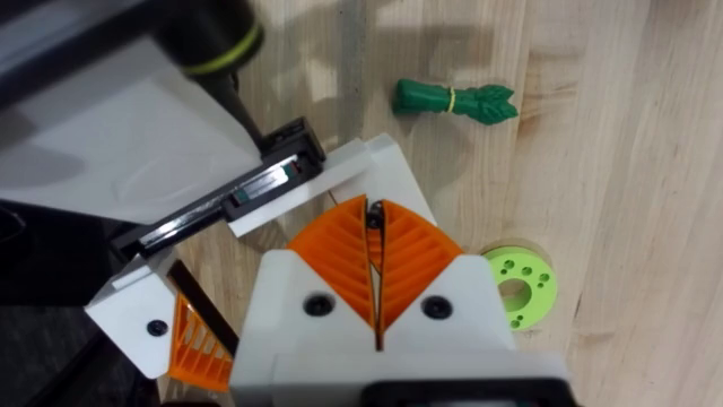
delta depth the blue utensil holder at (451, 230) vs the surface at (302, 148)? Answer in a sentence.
I'd need a view that shows the blue utensil holder, and this one doesn't.

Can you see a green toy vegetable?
Yes

